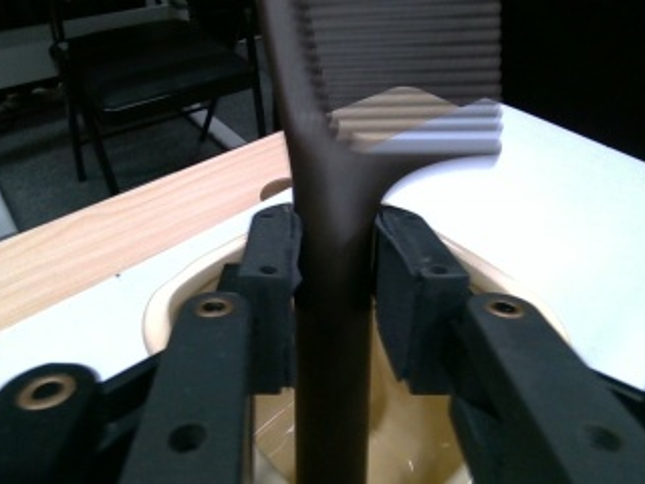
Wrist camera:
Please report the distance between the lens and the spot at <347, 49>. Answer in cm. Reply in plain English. Its depth is about 10.4 centimeters.
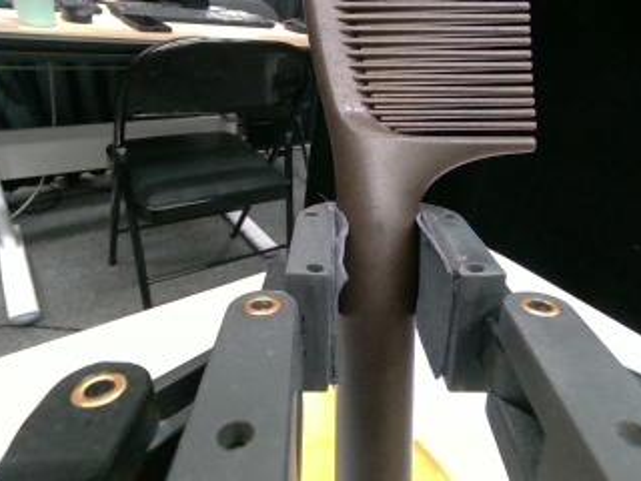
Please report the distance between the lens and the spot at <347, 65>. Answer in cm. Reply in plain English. Its depth is about 10.2 centimeters.
